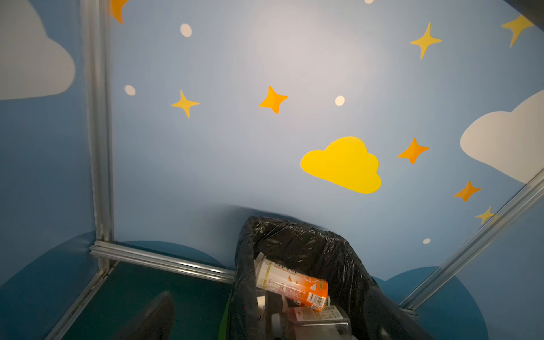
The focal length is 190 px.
Is pixel <405, 257> or is pixel <309, 64> the farther one from the camera?
(A) pixel <309, 64>
(B) pixel <405, 257>
B
What's the camera depth reading for pixel <359, 305>?
(A) 422mm
(B) 137mm
(C) 78mm
(D) 240mm
A
For this image, determine the depth of pixel <292, 211>.
(A) 855mm
(B) 575mm
B
How far does pixel <247, 226> lie from the point of view of this shot?
(A) 691mm
(B) 245mm
(C) 411mm
C
What's the distance to pixel <396, 80> from the camera position?
(A) 410mm
(B) 1173mm
(C) 693mm
(D) 242mm
A
what is distance of pixel <226, 62> to the camera
(A) 814mm
(B) 85mm
(C) 181mm
(D) 384mm
D
Based on this photo, what's the distance between pixel <309, 64> and pixel <405, 257>?
(A) 275mm
(B) 171mm
(C) 710mm
(D) 442mm
C
